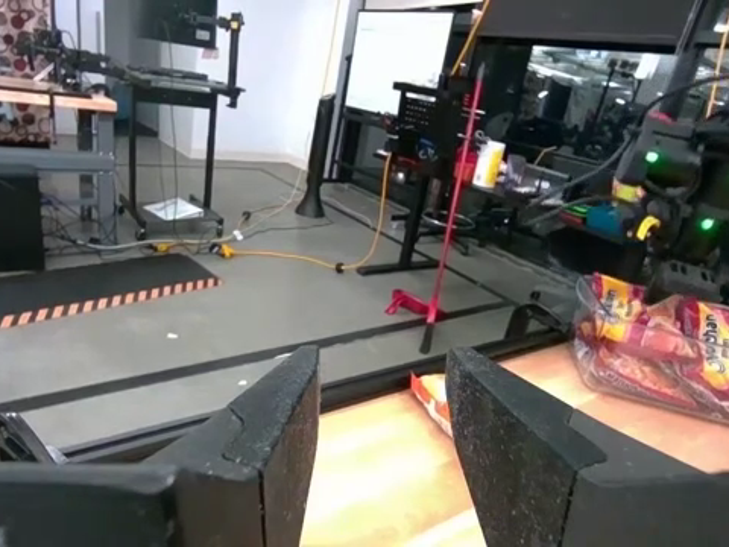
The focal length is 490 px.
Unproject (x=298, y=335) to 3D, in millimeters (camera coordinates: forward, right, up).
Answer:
(2181, -298, -275)

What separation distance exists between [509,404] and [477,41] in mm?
3761

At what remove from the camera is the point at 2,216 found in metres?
2.095

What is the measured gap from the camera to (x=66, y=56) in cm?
231.8

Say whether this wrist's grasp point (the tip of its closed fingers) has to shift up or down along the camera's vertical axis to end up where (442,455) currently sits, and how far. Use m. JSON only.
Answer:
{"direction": "down", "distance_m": 0.144}

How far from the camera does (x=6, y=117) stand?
8.823 ft

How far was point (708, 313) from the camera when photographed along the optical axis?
1.930 ft

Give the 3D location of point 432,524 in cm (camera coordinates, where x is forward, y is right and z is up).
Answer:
(37.3, 5.1, -19.1)

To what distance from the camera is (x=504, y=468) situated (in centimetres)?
7.6

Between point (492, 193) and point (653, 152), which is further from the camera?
point (492, 193)

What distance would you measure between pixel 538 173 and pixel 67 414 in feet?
6.667

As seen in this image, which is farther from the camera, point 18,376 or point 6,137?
point 6,137

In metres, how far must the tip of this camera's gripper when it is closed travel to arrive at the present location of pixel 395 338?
2.245

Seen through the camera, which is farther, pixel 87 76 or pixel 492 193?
pixel 87 76

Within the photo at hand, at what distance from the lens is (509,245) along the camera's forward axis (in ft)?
11.616

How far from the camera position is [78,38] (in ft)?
8.968

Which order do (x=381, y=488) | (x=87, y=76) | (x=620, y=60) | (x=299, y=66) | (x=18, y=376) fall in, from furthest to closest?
1. (x=299, y=66)
2. (x=620, y=60)
3. (x=87, y=76)
4. (x=18, y=376)
5. (x=381, y=488)

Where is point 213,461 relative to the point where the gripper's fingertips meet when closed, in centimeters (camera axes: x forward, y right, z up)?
(-5.2, -2.2, -0.2)

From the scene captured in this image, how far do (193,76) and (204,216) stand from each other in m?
0.812

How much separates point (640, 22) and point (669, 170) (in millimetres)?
2846

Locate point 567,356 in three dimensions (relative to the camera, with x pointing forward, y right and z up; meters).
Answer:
(0.671, 0.270, -0.111)

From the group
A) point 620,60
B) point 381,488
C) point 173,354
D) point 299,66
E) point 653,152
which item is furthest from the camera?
point 299,66

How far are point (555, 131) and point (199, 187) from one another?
254.1 centimetres

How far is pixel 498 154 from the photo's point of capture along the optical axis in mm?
2239

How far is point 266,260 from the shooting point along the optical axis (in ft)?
9.525

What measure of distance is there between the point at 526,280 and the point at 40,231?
2.844 meters

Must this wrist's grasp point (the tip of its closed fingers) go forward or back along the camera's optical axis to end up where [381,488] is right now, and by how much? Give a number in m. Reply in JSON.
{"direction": "forward", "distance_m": 0.287}
